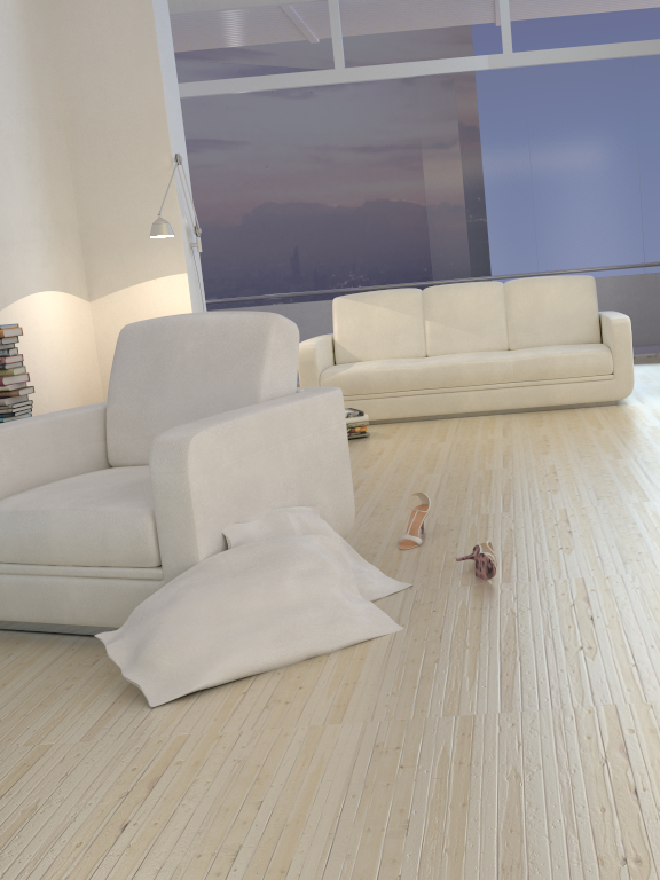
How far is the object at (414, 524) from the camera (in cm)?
359.4
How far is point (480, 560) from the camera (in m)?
3.099
